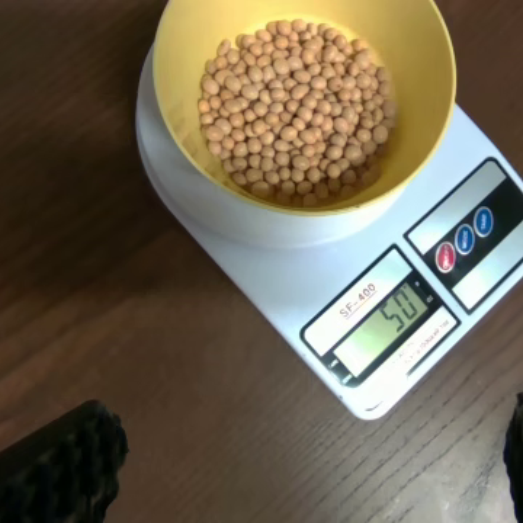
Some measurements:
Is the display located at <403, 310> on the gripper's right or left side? right
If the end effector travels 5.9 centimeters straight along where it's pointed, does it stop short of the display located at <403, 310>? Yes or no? yes
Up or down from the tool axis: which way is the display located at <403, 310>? down
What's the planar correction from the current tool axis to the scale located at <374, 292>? right by 2.9 centimeters; down by 4.7 centimeters
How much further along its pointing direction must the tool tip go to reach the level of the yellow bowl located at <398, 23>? 16.4 centimeters
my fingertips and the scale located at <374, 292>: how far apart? 15.0 centimeters
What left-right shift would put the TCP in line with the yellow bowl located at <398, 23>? right by 3.7 centimeters
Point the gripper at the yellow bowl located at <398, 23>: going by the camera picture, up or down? up
